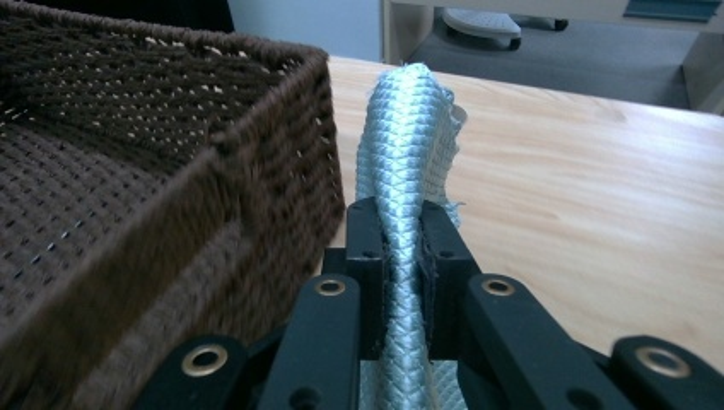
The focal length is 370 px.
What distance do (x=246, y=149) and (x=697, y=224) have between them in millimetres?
292

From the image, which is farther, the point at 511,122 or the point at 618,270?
the point at 511,122

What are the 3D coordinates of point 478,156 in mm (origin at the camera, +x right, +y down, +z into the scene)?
(100, -41, 313)

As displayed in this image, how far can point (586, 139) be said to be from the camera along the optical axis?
1.050ft

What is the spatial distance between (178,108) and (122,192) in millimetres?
80

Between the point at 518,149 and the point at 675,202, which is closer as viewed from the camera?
the point at 675,202

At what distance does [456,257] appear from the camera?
0.08m

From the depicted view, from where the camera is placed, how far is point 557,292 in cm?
21.9

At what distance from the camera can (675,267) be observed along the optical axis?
8.92 inches

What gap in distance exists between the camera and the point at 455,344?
0.08m

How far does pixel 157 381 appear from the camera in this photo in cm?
5.2

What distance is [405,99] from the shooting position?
4.36 inches

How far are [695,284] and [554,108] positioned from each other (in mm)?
198

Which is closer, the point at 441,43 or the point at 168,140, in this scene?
the point at 168,140

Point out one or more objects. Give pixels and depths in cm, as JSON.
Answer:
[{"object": "pale blue woven strap", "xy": [407, 161], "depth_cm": 10.2}]

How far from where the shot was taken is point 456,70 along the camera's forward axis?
1661mm

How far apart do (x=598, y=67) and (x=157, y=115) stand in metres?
1.85

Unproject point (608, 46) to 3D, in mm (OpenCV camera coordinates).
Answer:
(1164, -741, 1730)
